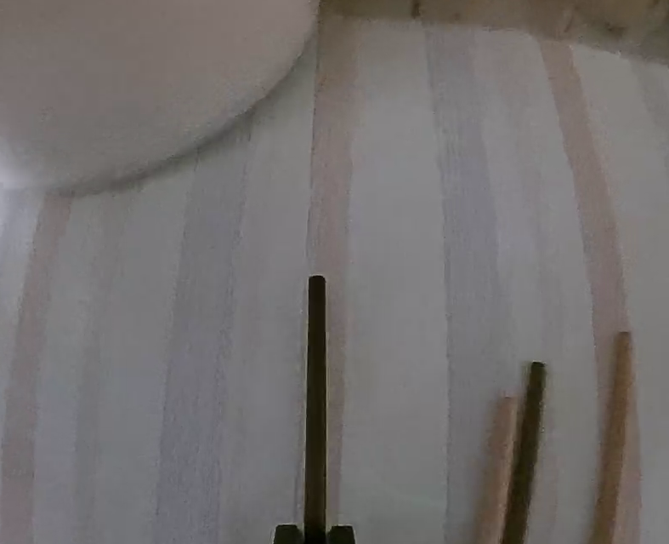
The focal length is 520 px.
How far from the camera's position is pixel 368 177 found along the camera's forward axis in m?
0.147

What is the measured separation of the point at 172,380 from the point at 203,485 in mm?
28

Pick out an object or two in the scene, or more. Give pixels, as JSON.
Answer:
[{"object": "dark chopstick", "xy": [316, 389]}]

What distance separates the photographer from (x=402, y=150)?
0.151 metres

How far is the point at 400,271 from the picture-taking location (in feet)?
0.439

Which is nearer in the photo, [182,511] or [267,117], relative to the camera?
[182,511]

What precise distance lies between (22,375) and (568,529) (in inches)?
6.00

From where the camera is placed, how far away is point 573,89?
158mm

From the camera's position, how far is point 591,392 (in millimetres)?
116

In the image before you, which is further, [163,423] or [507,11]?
[507,11]

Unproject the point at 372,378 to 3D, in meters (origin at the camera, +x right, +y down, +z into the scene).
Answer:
(0.009, 0.025, 0.123)

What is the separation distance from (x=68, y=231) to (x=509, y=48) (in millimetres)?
159

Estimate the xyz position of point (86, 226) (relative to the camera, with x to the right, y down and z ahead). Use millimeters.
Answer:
(-76, -18, 149)

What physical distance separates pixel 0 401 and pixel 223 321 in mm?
72

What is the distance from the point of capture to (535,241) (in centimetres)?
13.5

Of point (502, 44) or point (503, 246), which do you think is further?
point (502, 44)

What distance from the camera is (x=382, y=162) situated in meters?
0.149

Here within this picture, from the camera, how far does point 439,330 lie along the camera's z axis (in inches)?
4.97
